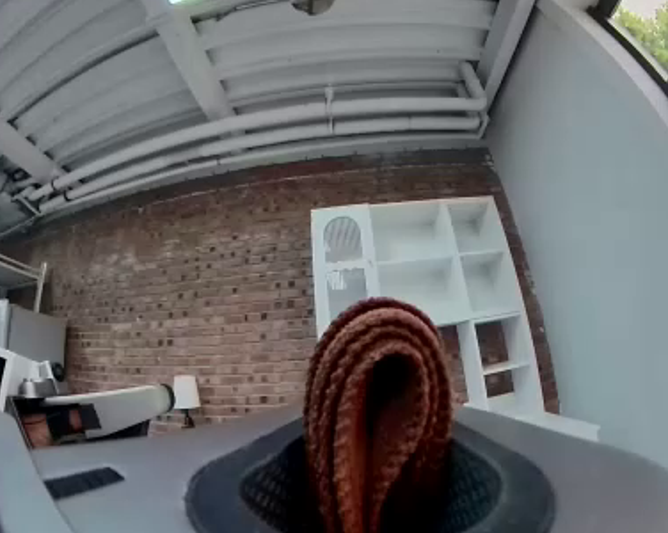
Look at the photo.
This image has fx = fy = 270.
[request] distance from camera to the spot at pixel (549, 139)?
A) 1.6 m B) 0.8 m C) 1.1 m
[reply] C
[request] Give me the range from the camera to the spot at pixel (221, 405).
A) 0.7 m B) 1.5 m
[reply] B
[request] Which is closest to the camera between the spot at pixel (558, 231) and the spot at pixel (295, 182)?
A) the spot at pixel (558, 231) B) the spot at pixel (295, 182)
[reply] A
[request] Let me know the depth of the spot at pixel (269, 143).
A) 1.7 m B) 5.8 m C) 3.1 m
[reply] A
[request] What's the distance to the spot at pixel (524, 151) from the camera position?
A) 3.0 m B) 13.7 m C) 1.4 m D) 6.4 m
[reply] C
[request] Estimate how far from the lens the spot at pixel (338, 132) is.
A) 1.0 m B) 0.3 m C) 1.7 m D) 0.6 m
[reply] C
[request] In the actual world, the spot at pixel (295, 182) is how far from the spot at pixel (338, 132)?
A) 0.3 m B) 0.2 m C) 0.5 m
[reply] C
